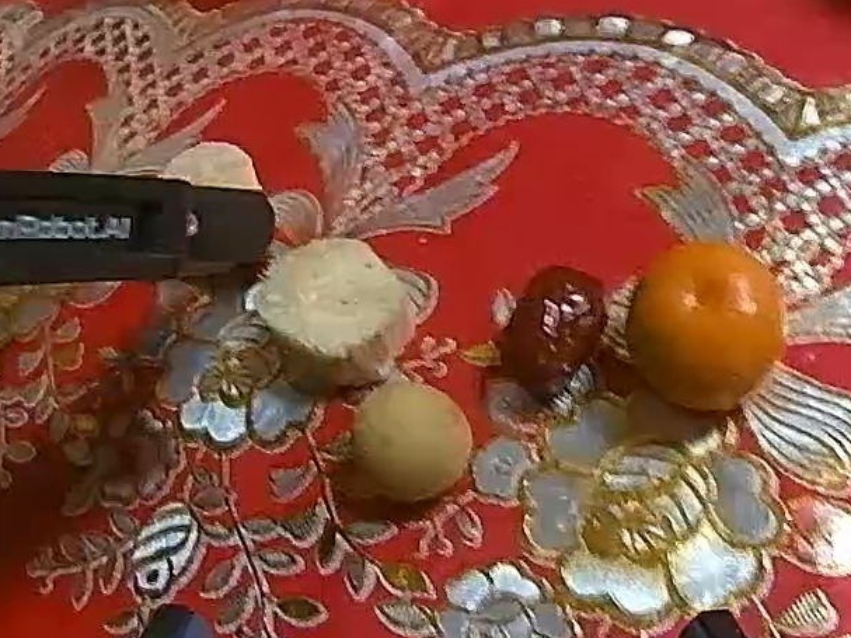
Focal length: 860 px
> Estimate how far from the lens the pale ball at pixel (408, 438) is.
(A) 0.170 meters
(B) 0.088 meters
A
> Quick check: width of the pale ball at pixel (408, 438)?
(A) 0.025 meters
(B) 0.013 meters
A
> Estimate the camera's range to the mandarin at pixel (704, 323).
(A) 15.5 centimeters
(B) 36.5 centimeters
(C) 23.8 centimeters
A
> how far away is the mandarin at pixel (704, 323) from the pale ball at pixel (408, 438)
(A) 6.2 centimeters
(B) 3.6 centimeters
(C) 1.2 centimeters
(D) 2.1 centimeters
A
